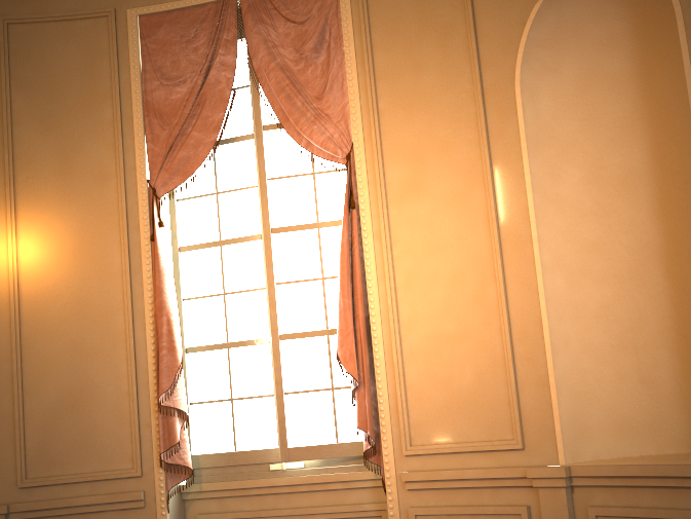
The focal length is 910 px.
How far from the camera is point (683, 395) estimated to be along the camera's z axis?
4.14 metres

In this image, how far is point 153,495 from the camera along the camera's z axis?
516 centimetres

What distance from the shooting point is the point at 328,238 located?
526cm

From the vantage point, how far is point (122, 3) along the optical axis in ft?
18.6

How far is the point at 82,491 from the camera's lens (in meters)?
5.19

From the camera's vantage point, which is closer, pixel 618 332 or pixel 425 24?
pixel 618 332

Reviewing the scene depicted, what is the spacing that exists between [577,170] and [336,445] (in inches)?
78.4

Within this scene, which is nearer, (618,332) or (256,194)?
(618,332)

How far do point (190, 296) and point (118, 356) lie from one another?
56 centimetres

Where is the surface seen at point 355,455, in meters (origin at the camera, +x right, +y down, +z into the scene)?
(0.06, 1.09, 5.03)

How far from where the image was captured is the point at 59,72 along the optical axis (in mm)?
5606

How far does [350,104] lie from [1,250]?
7.30 ft

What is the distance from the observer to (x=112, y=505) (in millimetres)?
5152

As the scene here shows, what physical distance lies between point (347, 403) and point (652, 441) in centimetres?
169

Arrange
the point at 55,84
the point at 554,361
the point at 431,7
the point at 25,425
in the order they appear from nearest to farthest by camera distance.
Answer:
the point at 554,361 → the point at 431,7 → the point at 25,425 → the point at 55,84

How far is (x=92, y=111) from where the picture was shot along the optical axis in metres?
5.56

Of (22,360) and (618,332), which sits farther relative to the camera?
(22,360)

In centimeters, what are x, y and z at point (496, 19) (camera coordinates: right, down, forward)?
(75, -119, 453)

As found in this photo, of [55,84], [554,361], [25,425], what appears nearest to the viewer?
[554,361]

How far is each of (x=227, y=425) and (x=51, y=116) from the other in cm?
214

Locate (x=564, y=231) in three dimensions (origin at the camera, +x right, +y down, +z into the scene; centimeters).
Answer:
(105, -13, 436)

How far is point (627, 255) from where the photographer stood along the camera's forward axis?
4.33m

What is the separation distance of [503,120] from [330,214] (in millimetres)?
1259
